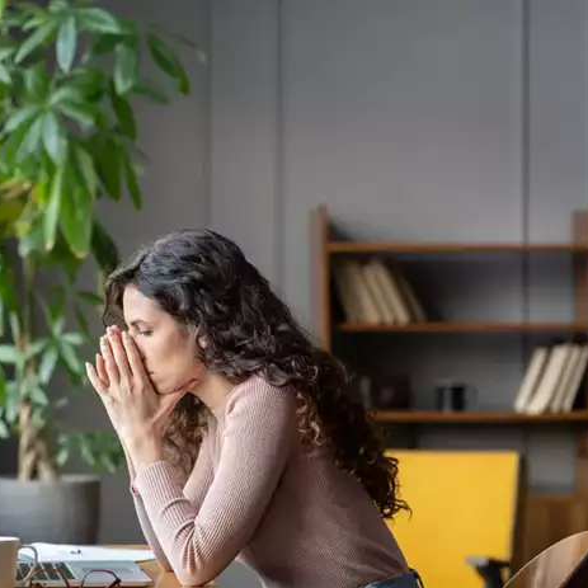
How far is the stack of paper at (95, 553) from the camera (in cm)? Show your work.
Opposite edges: (18, 552), (153, 553)
Real size ~ 22.8 cm
Apparent size = sqrt((153 - 18)**2 + (553 - 552)**2) = 135 px
Focal length ~ 2510 px
Distance from the camera = focal length * real size / apparent size = 2510 * 22.8 / 135 = 423.9 cm
